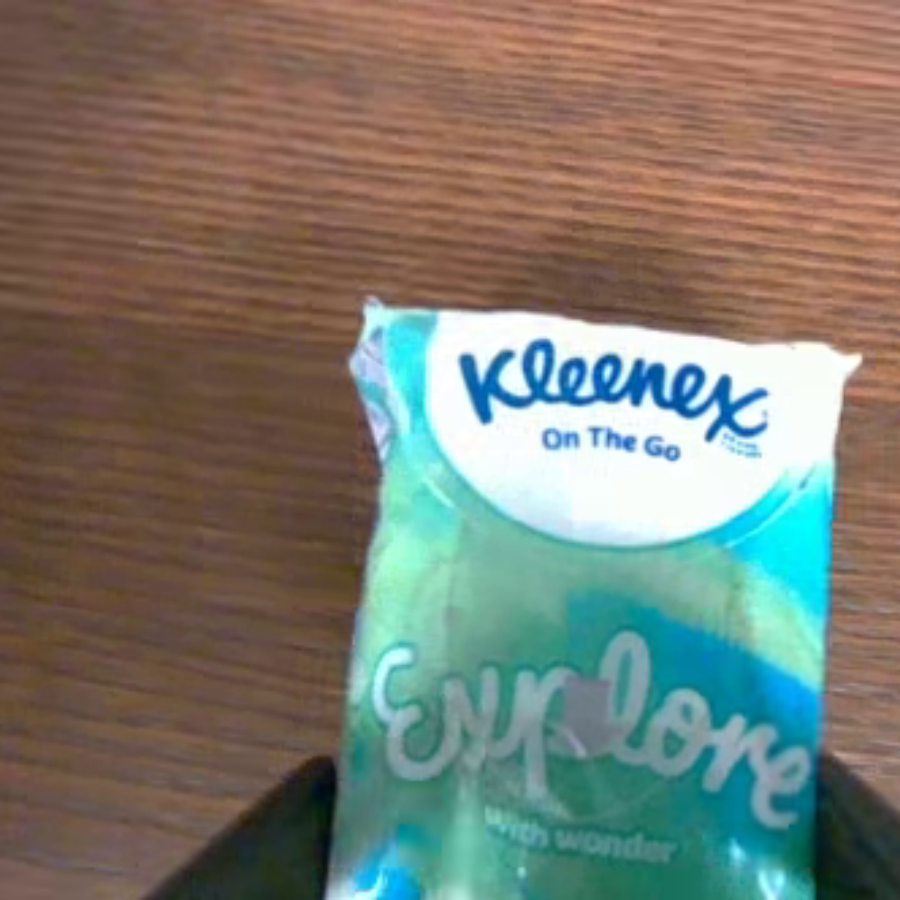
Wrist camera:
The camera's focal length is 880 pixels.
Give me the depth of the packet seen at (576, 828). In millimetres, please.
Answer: 79 mm
